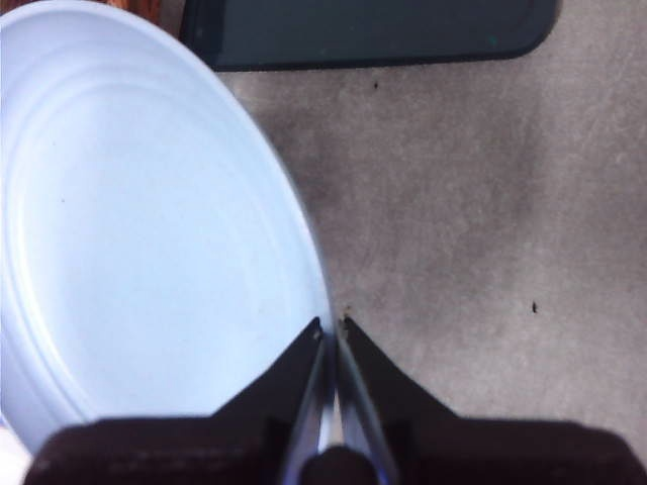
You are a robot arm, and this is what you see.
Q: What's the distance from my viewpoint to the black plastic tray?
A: The distance from the camera to the black plastic tray is 35.0 centimeters.
